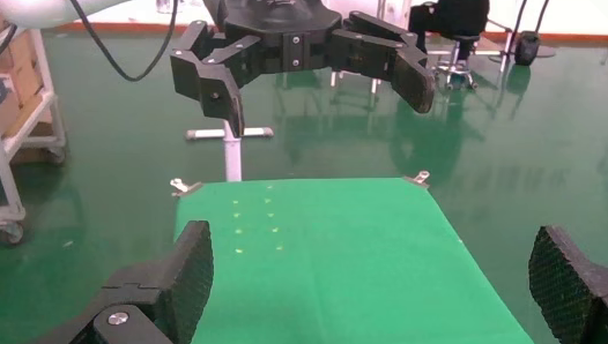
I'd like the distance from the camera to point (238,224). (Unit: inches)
45.2 inches
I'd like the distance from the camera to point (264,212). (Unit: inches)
46.7 inches
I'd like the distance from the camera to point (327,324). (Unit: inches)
33.9 inches
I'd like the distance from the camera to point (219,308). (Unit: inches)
36.1 inches
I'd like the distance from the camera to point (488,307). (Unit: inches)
34.2 inches
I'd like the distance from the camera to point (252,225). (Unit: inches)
45.1 inches
